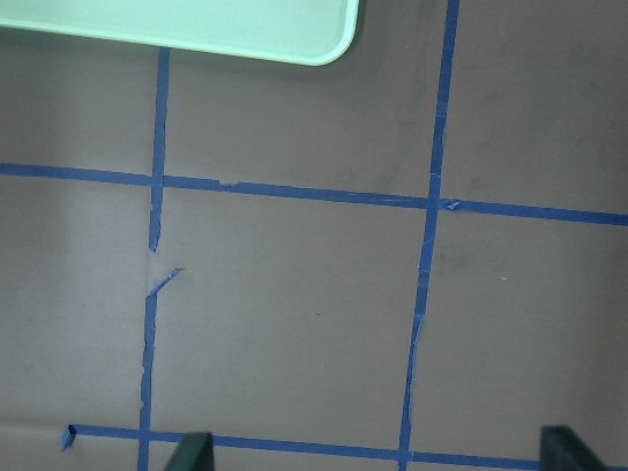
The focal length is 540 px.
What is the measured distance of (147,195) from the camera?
1.565ft

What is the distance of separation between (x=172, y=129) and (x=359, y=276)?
0.207 metres

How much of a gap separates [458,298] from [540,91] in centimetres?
19.3

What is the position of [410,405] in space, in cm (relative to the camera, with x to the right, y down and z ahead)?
(8.9, 15.8, 49.0)

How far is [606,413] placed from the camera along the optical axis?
486mm

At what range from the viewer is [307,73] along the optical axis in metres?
0.461

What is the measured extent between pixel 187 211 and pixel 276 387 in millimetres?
179

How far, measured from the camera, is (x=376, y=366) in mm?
487

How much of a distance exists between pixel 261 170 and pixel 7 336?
27.8 centimetres

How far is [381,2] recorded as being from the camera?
1.488 feet

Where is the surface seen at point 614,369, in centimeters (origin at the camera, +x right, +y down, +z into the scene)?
(27.7, 12.4, 48.1)

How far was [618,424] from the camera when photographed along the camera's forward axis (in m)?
0.486

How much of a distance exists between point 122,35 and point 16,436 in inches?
14.87

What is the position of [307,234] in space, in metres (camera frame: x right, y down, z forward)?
(-0.006, 0.000, 0.476)

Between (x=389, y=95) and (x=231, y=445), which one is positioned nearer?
(x=389, y=95)

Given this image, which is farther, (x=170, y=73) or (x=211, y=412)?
(x=211, y=412)

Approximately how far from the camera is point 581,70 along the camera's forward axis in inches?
17.87

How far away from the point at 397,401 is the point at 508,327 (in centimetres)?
12.2

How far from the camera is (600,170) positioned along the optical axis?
46.2 centimetres

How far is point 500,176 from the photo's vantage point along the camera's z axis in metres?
0.466
